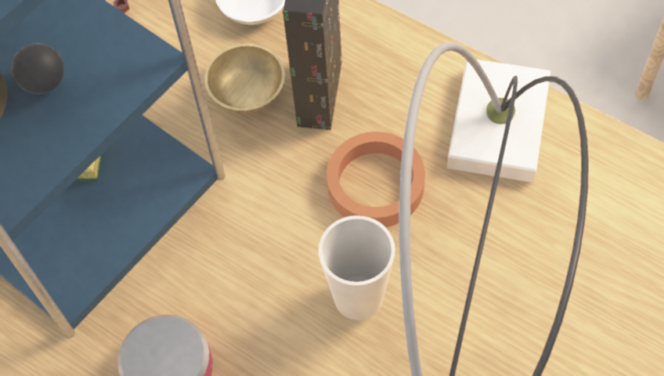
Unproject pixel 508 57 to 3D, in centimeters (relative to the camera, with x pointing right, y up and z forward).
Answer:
(37.9, 28.0, 230.9)

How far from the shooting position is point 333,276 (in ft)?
3.097

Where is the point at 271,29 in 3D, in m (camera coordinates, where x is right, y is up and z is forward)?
(-0.068, 0.178, 1.210)

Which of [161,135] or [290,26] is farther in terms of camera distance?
[161,135]

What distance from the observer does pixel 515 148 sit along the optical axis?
43.04 inches

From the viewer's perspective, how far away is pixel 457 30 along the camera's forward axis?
2349 mm

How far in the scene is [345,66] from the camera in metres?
1.182

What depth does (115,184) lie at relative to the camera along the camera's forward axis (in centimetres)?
110.5

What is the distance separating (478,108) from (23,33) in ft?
1.509

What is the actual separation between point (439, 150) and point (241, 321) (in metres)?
0.275

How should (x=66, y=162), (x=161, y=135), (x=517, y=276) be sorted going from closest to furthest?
(x=66, y=162) < (x=517, y=276) < (x=161, y=135)

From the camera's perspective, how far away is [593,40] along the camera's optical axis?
232.2 cm

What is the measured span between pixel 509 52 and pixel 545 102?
122.4 centimetres

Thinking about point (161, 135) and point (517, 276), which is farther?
point (161, 135)

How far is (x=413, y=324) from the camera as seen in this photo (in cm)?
73.7

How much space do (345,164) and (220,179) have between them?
0.430 ft

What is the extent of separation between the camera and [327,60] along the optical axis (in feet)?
3.430
